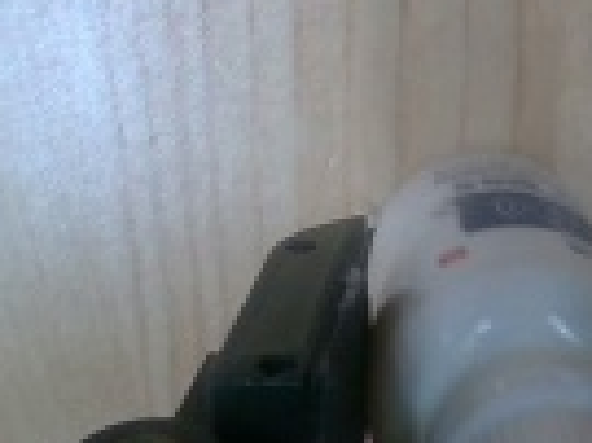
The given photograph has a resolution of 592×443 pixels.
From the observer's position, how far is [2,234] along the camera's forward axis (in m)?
0.14

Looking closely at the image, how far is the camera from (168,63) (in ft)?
0.44

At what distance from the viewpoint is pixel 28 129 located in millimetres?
139

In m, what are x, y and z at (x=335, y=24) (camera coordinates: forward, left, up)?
(0.130, -0.006, 0.026)

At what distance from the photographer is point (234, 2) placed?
0.13 metres

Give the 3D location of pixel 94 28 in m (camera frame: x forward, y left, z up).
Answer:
(0.133, 0.026, 0.026)

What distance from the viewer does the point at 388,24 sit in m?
0.13

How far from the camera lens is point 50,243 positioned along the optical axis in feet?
0.47

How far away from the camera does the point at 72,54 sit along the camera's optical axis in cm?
13.5

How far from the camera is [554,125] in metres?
0.13

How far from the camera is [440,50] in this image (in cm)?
13.0
